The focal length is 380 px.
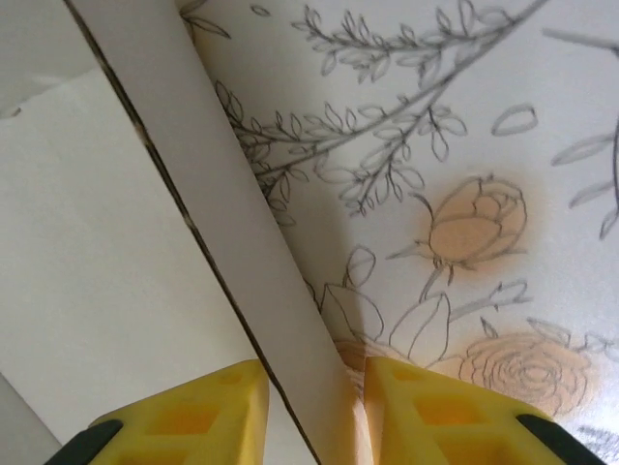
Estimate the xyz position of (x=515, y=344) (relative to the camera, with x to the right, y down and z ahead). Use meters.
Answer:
(0.044, 0.024, 0.081)

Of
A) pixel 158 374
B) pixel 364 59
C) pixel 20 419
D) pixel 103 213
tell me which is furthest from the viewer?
pixel 20 419

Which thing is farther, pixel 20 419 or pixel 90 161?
pixel 20 419

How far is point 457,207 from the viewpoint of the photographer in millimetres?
72

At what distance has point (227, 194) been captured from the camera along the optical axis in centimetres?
6.9

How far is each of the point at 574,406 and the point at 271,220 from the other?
0.261 ft

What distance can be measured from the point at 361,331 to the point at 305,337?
15mm

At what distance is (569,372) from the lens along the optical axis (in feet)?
0.265

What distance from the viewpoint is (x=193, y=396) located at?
0.235 feet

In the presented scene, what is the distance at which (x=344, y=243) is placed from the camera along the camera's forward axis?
8.1 centimetres

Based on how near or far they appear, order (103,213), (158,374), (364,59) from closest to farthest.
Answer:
(364,59) < (103,213) < (158,374)

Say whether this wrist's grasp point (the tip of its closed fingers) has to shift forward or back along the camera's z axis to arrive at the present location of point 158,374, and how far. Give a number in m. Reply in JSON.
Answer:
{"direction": "forward", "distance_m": 0.019}

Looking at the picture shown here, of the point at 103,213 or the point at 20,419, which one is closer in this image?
the point at 103,213

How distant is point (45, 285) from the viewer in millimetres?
107

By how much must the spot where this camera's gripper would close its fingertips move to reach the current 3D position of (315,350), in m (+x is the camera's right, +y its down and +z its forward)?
(0.000, -0.009, -0.008)

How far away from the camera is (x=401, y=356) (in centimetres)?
9.0

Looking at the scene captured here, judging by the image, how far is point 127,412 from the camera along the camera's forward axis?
6.6 centimetres

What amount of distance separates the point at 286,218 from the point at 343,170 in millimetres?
17

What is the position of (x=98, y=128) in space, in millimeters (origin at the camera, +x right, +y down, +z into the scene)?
(-46, -22, 81)

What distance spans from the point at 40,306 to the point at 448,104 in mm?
123

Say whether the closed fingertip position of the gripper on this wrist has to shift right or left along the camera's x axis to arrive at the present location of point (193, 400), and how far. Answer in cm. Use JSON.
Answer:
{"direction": "left", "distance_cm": 2.4}

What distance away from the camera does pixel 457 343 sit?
0.277ft

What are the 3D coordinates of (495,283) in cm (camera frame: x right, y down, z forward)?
(3.7, 1.0, 7.6)

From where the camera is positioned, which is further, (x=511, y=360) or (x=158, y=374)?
(x=158, y=374)

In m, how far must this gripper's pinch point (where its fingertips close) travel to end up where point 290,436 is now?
0.031

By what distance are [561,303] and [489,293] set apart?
0.014 metres

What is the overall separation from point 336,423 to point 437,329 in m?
0.032
